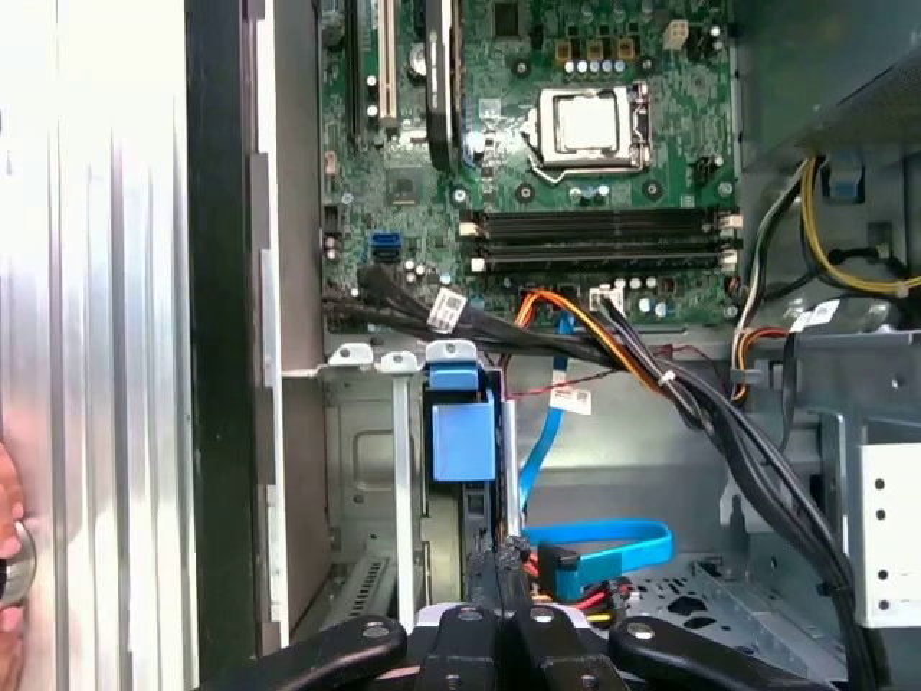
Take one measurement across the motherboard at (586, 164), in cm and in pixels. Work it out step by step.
Real span ≈ 24.2 cm
Opposite edges: (323, 164), (733, 164)
Span in the image = 733 − 323 = 410 px
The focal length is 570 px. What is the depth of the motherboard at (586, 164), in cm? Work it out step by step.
Depth = focal length × real span ÷ span in the image = 570 × 24.2 ÷ 410 = 33.6 cm
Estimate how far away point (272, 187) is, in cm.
18.6
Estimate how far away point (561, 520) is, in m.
0.35
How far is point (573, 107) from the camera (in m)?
0.33
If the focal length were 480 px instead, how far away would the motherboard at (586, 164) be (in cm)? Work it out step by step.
Depth = focal length × real span ÷ span in the image = 480 × 24.2 ÷ 410 = 28.3 cm
